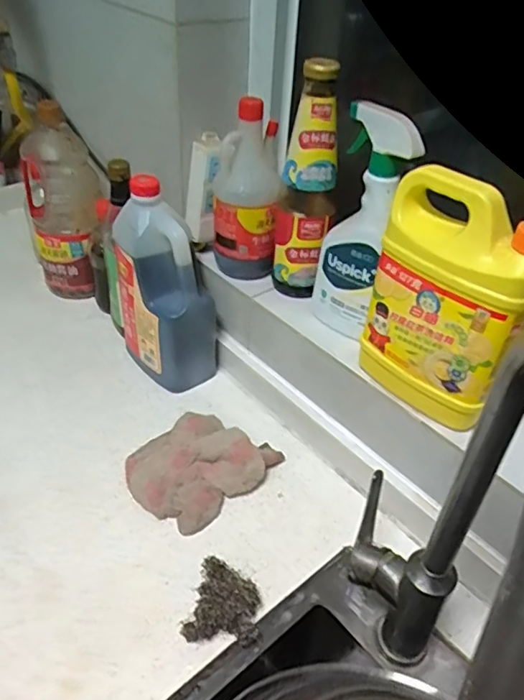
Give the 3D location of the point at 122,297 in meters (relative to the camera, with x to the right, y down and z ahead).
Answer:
(-0.191, -0.072, 0.762)

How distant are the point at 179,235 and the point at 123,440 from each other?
261 mm

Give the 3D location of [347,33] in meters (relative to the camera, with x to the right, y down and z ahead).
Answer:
(0.124, -0.461, 0.812)

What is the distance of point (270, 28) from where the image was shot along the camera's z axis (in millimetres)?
669

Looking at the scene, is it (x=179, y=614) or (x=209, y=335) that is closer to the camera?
(x=179, y=614)

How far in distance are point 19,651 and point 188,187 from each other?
55.3 cm

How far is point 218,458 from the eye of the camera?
2.131 ft

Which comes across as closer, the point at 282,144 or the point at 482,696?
the point at 482,696

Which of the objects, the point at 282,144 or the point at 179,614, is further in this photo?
the point at 282,144

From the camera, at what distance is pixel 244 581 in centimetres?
53.5

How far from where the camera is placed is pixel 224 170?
67.3 centimetres

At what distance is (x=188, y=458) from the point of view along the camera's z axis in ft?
2.12

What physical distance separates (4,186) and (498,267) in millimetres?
1334

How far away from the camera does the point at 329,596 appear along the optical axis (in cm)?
55.9

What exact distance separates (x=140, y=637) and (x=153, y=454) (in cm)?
20.4

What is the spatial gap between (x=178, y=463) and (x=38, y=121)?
1.888ft

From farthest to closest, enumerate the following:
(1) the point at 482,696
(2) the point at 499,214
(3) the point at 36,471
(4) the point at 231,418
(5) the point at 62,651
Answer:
1. (4) the point at 231,418
2. (3) the point at 36,471
3. (5) the point at 62,651
4. (2) the point at 499,214
5. (1) the point at 482,696

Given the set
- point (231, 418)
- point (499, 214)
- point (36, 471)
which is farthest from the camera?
point (231, 418)

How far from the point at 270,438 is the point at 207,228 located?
29.7 centimetres

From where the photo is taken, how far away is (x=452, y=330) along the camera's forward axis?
1.626 ft

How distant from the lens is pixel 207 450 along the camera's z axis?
2.137ft

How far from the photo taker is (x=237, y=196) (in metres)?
0.69

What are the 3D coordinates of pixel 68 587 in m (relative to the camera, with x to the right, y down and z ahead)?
(-0.189, 0.232, 0.545)
